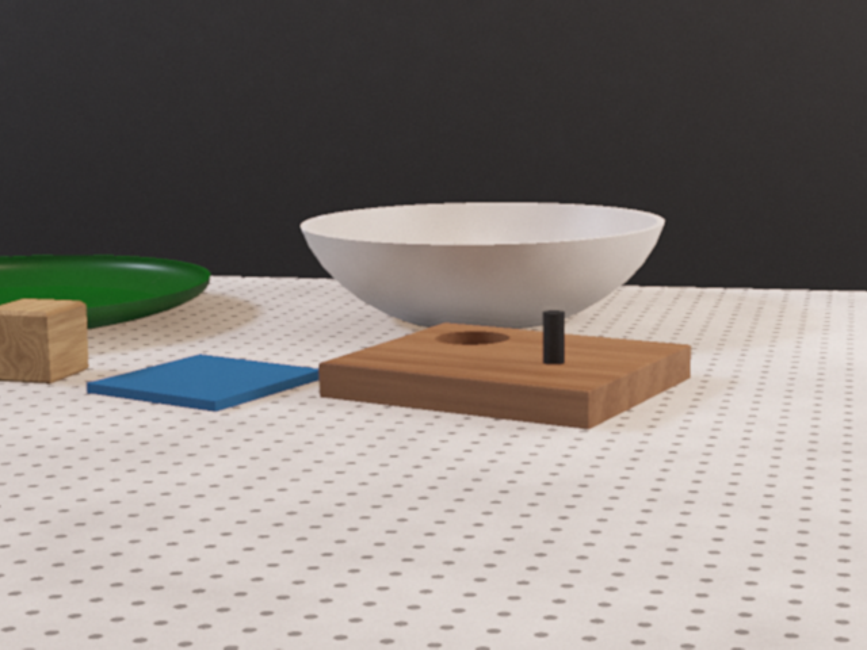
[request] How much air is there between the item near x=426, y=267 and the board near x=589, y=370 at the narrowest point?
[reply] 2 centimeters
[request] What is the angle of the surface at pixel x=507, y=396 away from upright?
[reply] 0 degrees
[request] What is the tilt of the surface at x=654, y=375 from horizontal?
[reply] 90 degrees
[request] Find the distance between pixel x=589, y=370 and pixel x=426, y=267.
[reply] 12 centimeters
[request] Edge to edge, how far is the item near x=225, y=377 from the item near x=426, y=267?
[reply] 7 centimeters
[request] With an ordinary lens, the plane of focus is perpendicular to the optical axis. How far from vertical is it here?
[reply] 10 degrees
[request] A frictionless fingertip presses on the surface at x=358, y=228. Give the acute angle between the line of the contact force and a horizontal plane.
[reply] 25 degrees
